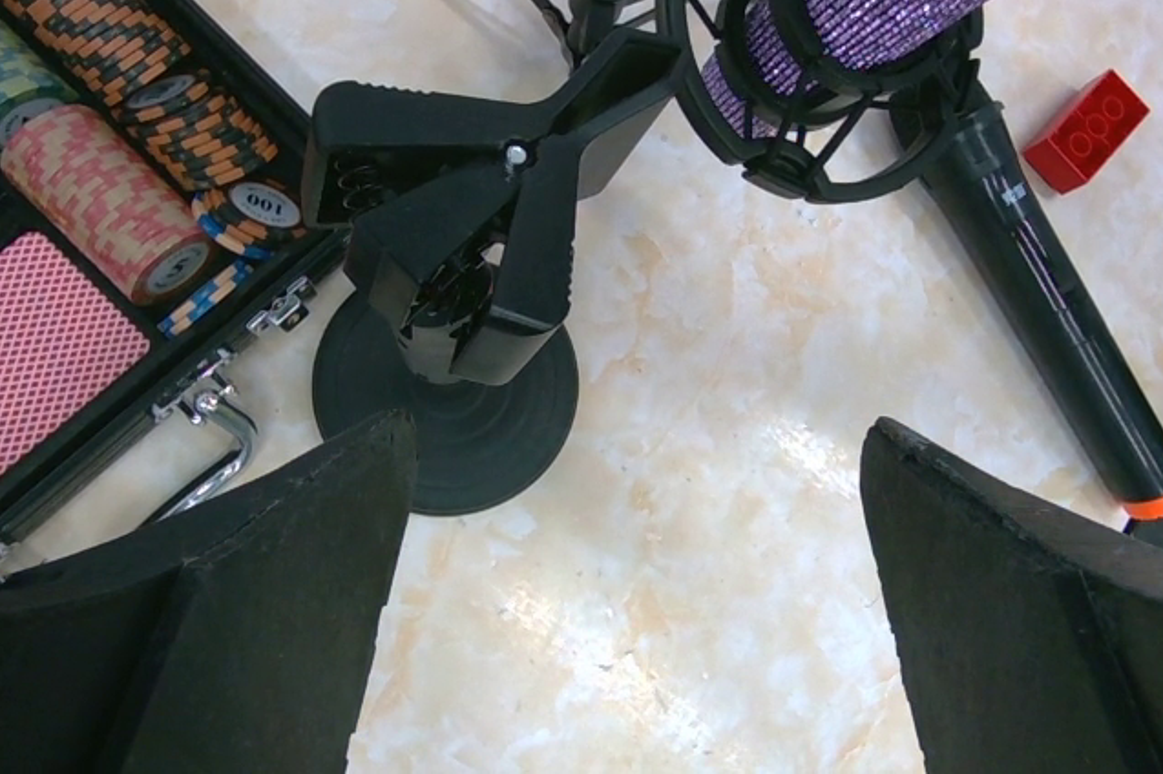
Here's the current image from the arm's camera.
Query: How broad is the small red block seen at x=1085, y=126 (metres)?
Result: 0.037 m
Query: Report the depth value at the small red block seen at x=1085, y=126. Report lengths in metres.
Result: 0.411 m
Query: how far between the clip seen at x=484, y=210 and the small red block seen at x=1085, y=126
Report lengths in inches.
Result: 15.6 in
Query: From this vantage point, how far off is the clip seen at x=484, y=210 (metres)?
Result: 0.127 m
